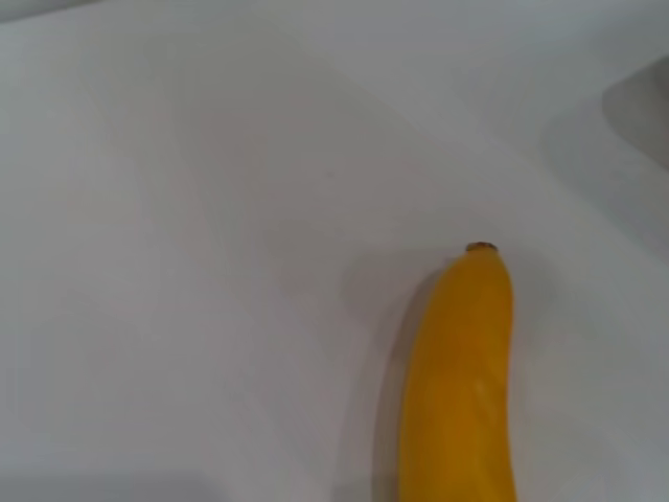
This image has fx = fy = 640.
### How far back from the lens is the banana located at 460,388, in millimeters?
247 mm

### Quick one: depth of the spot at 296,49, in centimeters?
41.5 cm

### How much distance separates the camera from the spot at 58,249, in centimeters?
31.2 cm

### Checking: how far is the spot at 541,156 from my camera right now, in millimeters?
387 mm

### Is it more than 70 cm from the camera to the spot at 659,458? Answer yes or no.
no

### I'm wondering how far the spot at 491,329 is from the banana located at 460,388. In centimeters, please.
3.0 cm

